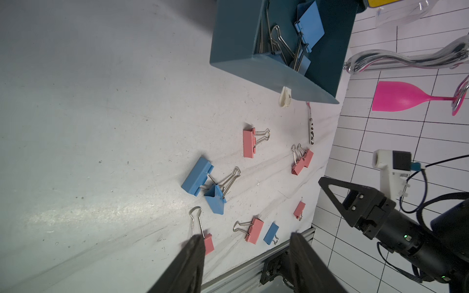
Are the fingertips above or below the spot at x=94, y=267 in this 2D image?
above

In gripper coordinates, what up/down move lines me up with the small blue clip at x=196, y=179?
2.4 in down

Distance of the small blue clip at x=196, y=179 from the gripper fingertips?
around 6.3 in

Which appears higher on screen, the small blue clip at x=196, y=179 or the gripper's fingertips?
the small blue clip at x=196, y=179

